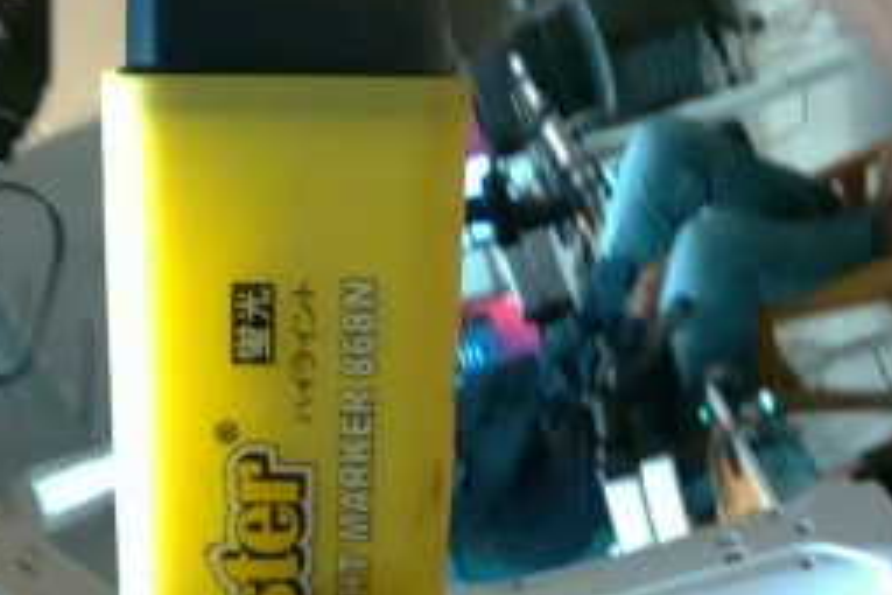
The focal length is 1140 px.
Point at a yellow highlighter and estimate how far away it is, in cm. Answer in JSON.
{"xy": [285, 106], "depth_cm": 7.3}
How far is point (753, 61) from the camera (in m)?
3.089
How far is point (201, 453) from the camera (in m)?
0.077
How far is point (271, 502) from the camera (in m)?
0.077
